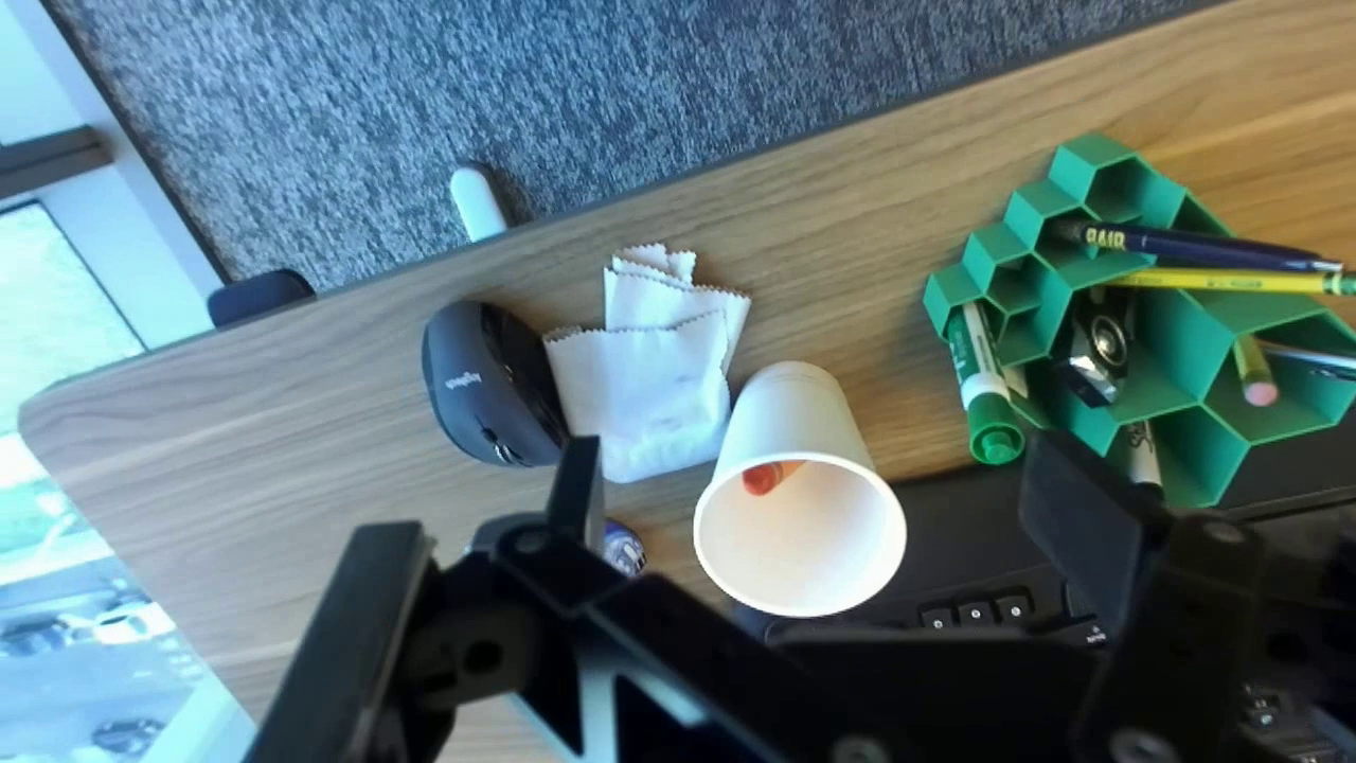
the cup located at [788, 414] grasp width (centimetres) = 8.5
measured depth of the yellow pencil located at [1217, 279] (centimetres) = 27.7
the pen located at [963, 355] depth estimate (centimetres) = 32.5
